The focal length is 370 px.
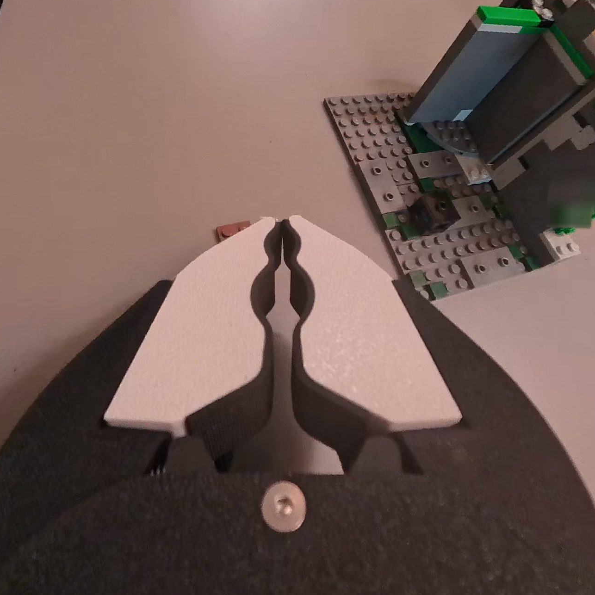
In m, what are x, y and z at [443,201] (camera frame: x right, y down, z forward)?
(0.071, -0.049, 0.180)

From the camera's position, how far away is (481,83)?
188 mm

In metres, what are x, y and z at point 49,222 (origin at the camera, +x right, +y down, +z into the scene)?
(-0.103, -0.032, 0.148)

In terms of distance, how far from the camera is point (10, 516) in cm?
5.5

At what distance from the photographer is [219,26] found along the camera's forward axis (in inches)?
7.98

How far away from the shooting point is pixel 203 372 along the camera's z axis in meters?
0.074

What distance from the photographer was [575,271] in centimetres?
21.7

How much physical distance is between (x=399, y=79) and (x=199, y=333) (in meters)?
0.230

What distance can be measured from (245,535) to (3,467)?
0.040 m

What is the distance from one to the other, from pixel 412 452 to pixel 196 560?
35 mm

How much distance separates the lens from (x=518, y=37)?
16.2 centimetres

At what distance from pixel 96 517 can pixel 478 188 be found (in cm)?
22.5

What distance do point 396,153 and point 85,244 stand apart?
16.4 centimetres

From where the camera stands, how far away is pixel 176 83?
0.183 m

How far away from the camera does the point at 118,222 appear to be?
0.509 feet

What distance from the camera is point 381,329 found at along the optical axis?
0.085 metres

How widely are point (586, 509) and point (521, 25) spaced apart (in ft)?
0.621

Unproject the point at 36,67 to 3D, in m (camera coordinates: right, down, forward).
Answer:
(-0.129, -0.114, 0.164)
